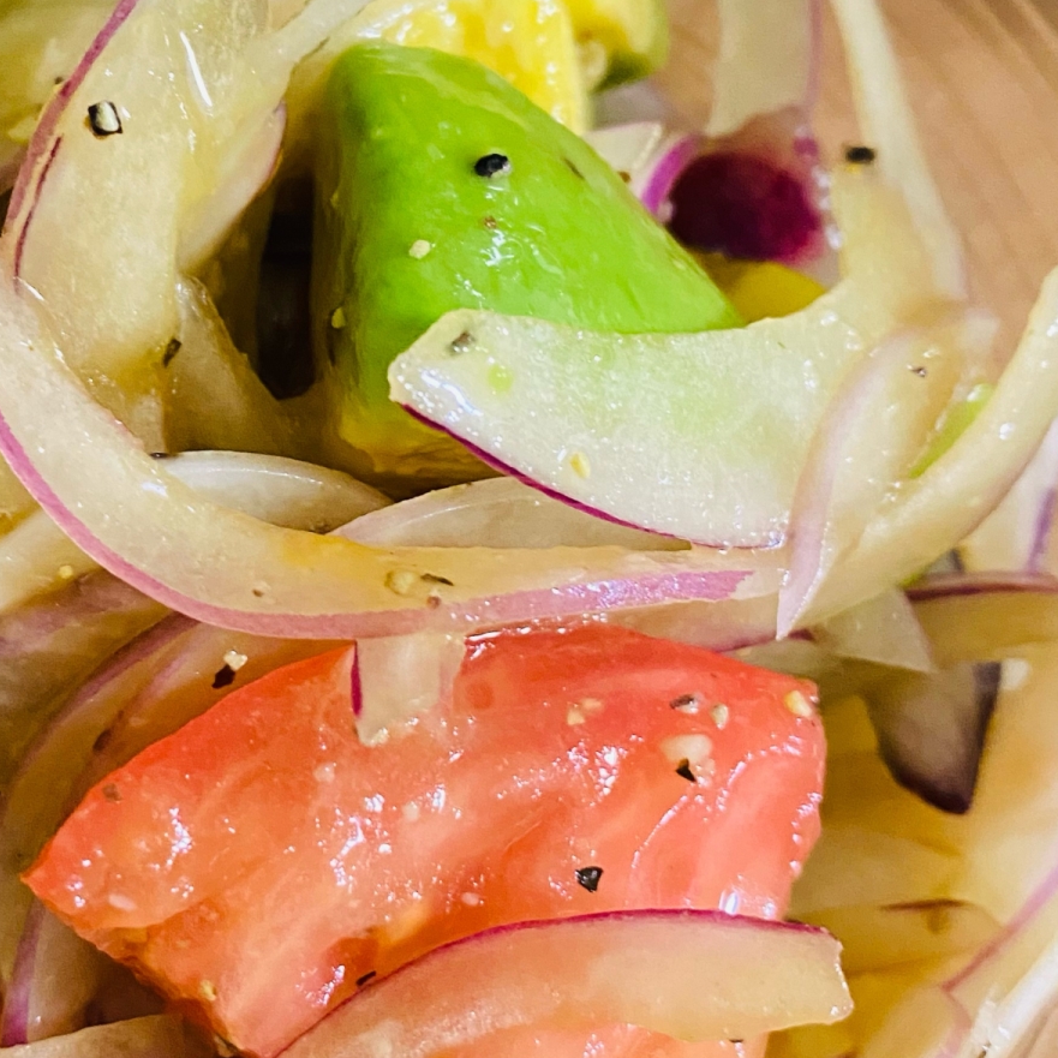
Taking depth into account, the tomato flesh seen at (462,853) and the onion sliver seen at (232,543) are 2.1 centimetres apart.
